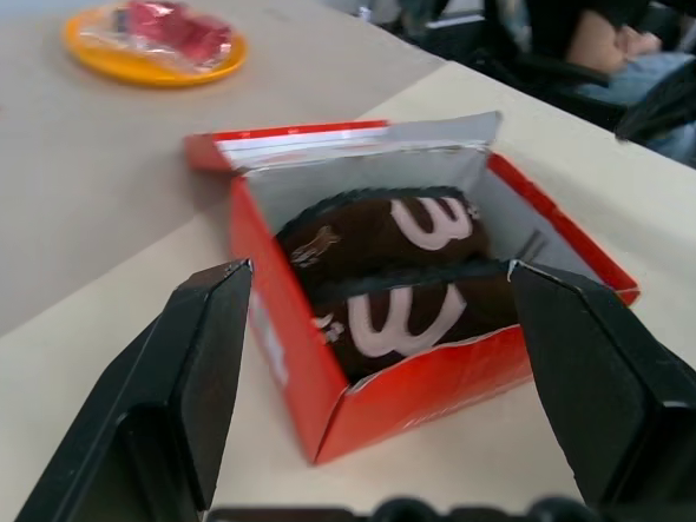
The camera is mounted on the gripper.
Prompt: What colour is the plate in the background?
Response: The plate is yellow-orange.

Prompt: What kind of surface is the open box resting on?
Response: It is resting on a smooth, pale tabletop.

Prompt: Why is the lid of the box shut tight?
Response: The lid isn't shut; the box is open and you can see the dark brown items inside.

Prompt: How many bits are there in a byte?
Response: Eight bits.

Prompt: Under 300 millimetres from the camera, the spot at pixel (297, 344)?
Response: Yes.

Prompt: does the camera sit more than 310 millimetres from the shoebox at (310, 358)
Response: No.

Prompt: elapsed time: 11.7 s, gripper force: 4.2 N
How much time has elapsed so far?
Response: The elapsed time is 11.7 s.

